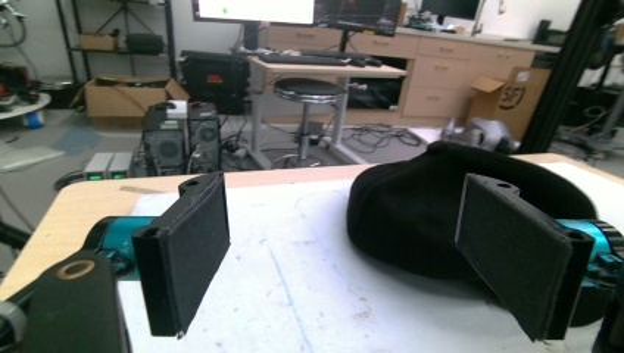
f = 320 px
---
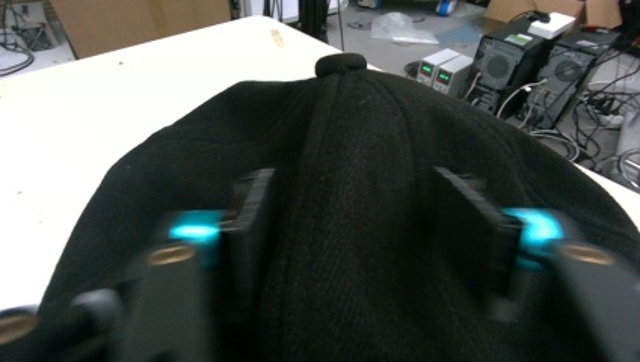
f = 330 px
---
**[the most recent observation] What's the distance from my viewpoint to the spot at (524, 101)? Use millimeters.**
1362 mm

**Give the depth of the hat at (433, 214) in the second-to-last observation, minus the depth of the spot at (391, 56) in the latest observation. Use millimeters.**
-1608 mm

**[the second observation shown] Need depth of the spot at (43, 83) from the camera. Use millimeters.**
311 mm

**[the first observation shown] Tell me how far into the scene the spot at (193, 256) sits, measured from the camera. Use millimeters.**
76 mm

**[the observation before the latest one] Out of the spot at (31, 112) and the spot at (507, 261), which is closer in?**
the spot at (507, 261)

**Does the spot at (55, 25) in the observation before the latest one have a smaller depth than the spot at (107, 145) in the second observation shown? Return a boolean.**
false

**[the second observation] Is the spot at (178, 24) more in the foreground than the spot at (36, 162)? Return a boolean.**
false

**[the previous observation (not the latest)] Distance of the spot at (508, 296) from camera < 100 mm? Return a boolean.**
true

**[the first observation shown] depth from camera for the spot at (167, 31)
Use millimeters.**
2530 mm

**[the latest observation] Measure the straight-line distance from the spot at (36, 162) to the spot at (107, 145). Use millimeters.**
45 mm

